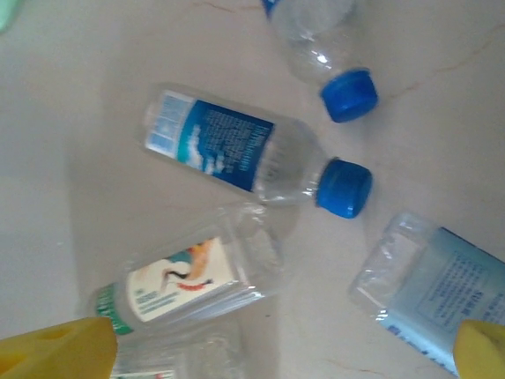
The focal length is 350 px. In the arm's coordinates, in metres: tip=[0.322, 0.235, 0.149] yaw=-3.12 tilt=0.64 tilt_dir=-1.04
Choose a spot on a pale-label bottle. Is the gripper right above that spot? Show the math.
Pale-label bottle: at (467, 300)
Spot straight below the gripper: (356, 280)
Gap right in the image: about 0.055 m
Gap up in the image: about 0.000 m
Image right, in the arm's axes = (cos(yaw), sin(yaw)) = (cos(-3.12), sin(-3.12)) = (-1.000, -0.022)
Image up, in the arm's axes = (-sin(yaw), cos(yaw)) = (0.022, -1.000)
Move = gap right * image right + gap up * image up = 0.055 * (-1.000, -0.022) + 0.000 * (0.022, -1.000) = (-0.055, -0.001) m
Goal = tip + move = (0.322, 0.235) + (-0.055, -0.001) = (0.267, 0.234) m
Length of the move = sqrt((-0.055)^2 + (-0.001)^2) = 0.055 m
Lined up (within 0.02 m)? 0.055 >= 0.02, so no
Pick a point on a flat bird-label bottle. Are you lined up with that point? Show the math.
Flat bird-label bottle: at (189, 274)
Spot straight below the gripper: (356, 280)
Gap right in the image: about -0.084 m
Gap up in the image: about 0.006 m
Image right, in the arm's axes = (cos(yaw), sin(yaw)) = (cos(-3.12), sin(-3.12)) = (-1.000, -0.022)
Image up, in the arm's axes = (-sin(yaw), cos(yaw)) = (0.022, -1.000)
Move = gap right * image right + gap up * image up = -0.084 * (-1.000, -0.022) + 0.006 * (0.022, -1.000) = (0.084, -0.004) m
Goal = tip + move = (0.322, 0.235) + (0.084, -0.004) = (0.406, 0.231) m
Length of the move = sqrt(0.084^2 + (-0.004)^2) = 0.084 m
Lined up (within 0.02 m)? 0.084 >= 0.02, so no
